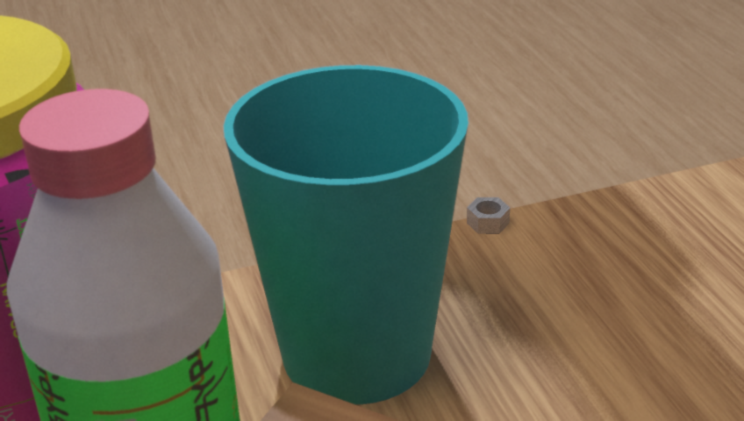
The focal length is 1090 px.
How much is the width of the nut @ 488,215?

1.8 cm

